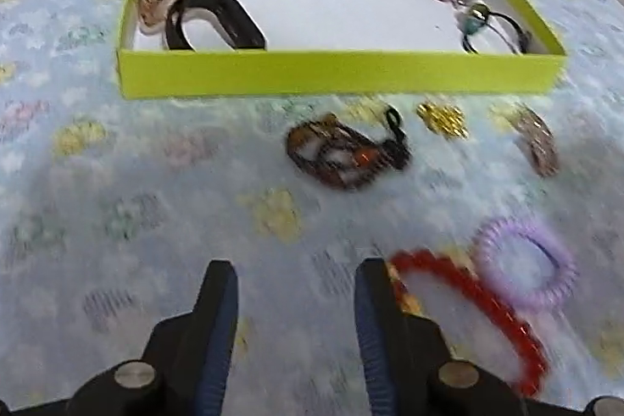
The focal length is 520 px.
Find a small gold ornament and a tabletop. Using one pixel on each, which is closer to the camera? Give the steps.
Small gold ornament: pixel (441, 118), depth ≈ 29.3 cm
Tabletop: pixel (64, 219), depth ≈ 22.2 cm
Compare the depths: 22.2 < 29.3
Closer to the camera: tabletop
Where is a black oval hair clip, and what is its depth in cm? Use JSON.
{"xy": [217, 21], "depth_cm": 33.9}
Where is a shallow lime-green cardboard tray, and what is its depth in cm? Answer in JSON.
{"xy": [344, 74], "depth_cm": 28.9}
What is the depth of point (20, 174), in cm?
23.6
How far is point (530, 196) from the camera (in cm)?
25.8
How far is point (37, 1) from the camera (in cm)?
35.0
